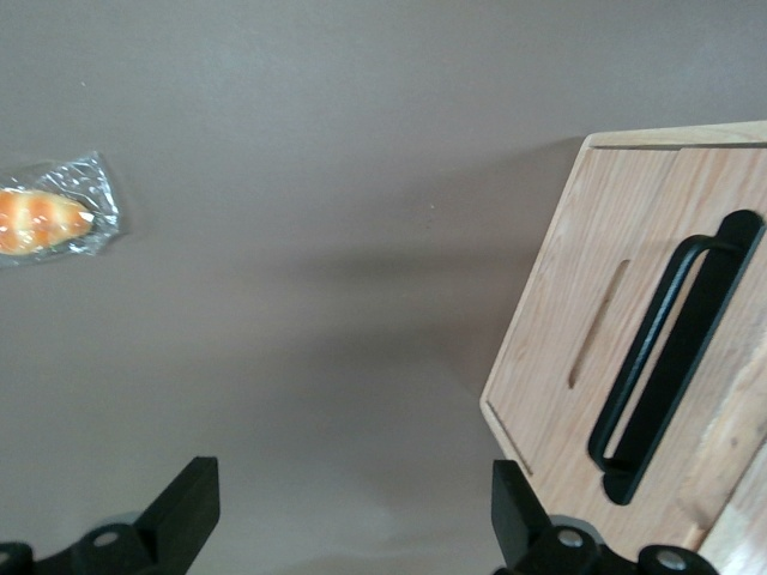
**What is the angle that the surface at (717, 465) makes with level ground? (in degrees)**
72

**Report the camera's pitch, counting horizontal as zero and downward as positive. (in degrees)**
72

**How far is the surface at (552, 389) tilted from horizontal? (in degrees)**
87

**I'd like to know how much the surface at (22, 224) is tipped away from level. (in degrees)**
7

